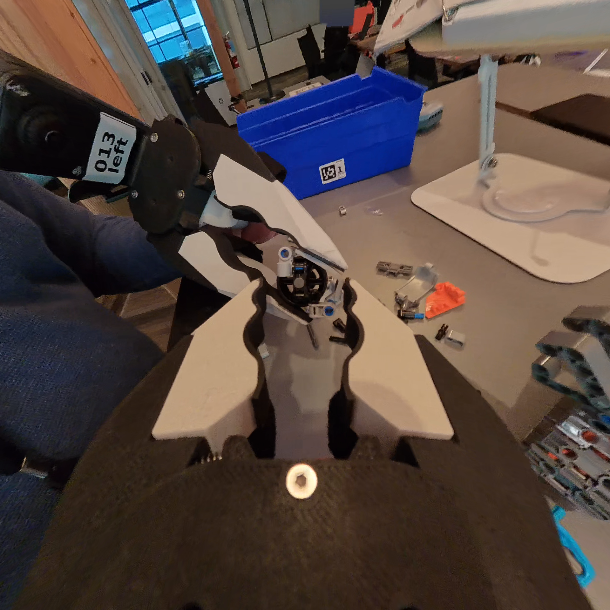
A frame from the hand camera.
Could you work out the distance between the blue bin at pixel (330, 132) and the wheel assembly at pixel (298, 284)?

approx. 325 mm

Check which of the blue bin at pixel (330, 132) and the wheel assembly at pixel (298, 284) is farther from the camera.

the blue bin

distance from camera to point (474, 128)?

approx. 453 mm

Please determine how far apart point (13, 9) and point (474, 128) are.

approx. 743 mm

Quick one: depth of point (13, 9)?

approx. 377 mm

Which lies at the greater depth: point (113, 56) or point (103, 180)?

point (113, 56)

